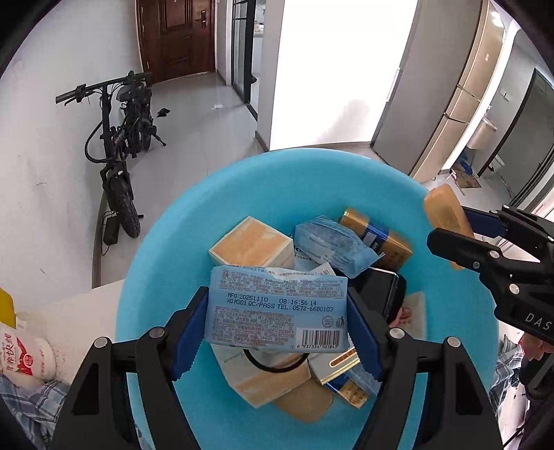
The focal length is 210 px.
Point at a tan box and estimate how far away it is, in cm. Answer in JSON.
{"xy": [251, 244], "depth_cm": 16.9}
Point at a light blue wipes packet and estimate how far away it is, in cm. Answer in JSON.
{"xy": [277, 310], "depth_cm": 9.9}
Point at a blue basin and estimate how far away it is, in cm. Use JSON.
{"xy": [242, 180], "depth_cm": 16.9}
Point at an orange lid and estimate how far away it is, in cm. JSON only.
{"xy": [445, 211], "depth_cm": 10.3}
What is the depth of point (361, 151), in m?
1.642
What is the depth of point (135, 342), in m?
0.066
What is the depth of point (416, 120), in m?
1.131
